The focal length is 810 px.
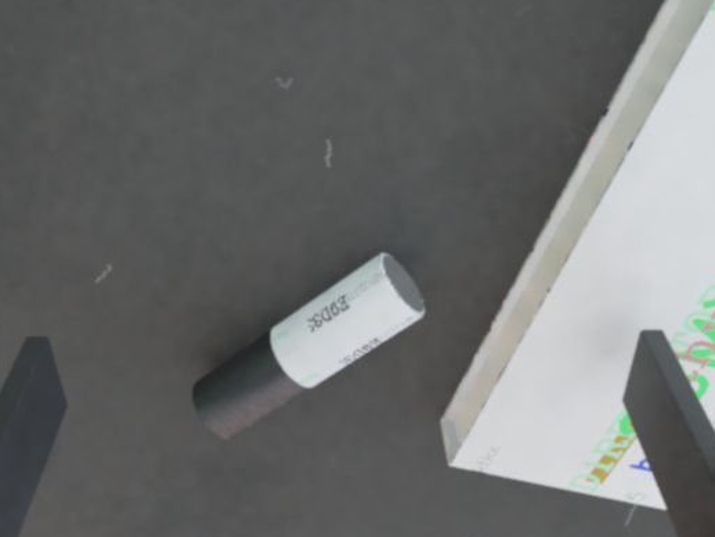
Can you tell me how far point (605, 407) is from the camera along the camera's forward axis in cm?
16.6

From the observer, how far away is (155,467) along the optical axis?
0.191 m

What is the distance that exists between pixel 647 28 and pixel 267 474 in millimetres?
126

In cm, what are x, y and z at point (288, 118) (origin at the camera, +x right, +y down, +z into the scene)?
(-1.2, -2.6, 14.3)

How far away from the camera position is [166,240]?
6.13 inches

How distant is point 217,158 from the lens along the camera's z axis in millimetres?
147

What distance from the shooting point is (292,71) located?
5.45 inches

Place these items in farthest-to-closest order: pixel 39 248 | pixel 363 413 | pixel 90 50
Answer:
pixel 363 413 > pixel 39 248 > pixel 90 50

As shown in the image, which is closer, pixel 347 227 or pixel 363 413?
pixel 347 227

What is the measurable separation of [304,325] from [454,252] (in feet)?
0.107

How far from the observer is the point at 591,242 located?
0.144 meters

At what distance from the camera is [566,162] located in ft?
0.495

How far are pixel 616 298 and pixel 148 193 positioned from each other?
0.088 metres

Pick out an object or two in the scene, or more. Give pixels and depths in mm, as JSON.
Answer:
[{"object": "battery", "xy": [309, 346], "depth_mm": 155}]

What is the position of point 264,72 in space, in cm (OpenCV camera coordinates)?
(-1.6, -3.3, 13.8)

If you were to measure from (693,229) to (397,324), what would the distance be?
54mm

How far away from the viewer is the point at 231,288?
0.163 metres
